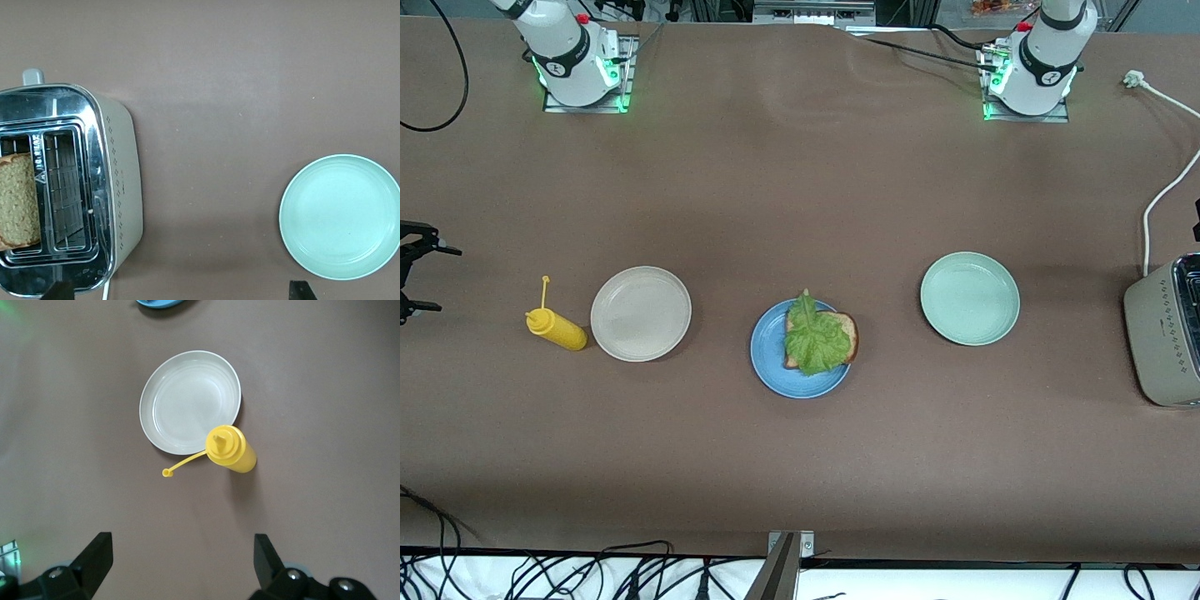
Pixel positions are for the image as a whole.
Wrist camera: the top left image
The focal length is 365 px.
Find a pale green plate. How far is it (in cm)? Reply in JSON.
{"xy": [342, 217], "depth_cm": 58.4}
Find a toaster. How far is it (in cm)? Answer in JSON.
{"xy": [114, 180], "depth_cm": 43.5}
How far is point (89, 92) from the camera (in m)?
0.427
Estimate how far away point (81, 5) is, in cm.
59.6
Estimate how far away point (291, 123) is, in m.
0.589
